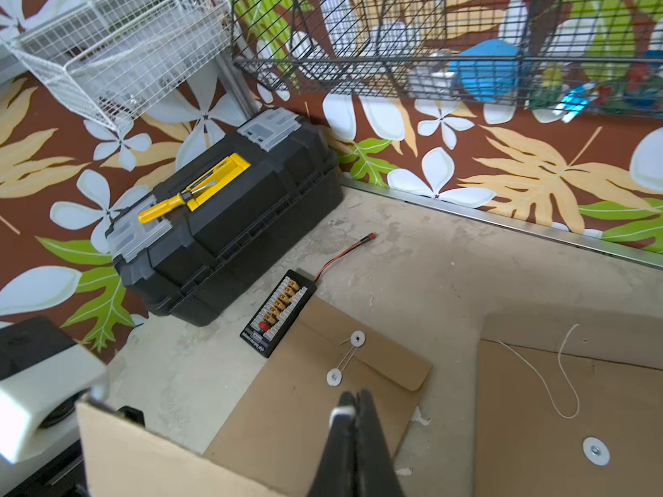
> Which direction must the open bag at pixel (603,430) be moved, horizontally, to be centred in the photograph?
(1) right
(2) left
(2)
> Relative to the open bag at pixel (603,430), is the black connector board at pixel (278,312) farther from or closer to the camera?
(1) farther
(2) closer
(1)
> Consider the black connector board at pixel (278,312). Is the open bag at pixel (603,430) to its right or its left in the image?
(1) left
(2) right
(2)
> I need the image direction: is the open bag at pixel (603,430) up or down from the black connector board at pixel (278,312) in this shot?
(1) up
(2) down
(2)
